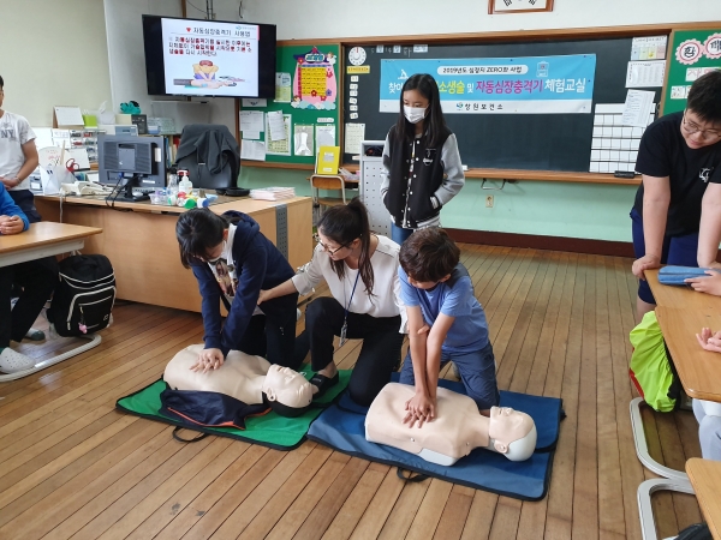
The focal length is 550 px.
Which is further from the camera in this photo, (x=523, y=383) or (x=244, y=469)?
(x=523, y=383)

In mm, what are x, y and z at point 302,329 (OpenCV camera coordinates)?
(-328, 335, 3074)

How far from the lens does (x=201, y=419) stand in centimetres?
203

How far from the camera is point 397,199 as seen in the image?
272cm

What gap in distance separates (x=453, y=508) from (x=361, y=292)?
2.75 ft

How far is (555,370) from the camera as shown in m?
2.59

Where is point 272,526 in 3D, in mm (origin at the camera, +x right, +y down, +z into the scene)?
(-254, 737, 1566)

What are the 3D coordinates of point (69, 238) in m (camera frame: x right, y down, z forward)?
(-1.34, -0.15, 2.51)

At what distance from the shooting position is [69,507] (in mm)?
1628

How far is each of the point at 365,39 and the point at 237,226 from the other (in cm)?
356

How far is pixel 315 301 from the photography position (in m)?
2.24

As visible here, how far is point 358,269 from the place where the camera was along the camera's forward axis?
6.70 feet

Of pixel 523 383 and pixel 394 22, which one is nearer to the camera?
pixel 523 383

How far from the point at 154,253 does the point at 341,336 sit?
1488 millimetres

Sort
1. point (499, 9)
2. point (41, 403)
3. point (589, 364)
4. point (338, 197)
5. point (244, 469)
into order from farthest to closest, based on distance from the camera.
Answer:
point (338, 197), point (499, 9), point (589, 364), point (41, 403), point (244, 469)

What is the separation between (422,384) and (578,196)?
369 cm

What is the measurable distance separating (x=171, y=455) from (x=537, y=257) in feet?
12.4

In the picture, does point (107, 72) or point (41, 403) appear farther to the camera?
point (107, 72)

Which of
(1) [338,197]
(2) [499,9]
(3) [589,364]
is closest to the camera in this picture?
(3) [589,364]

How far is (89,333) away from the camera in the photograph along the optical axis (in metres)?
2.80

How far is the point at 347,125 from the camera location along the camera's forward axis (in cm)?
537

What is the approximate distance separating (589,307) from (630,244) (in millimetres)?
1660

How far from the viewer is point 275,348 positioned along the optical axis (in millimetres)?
2367
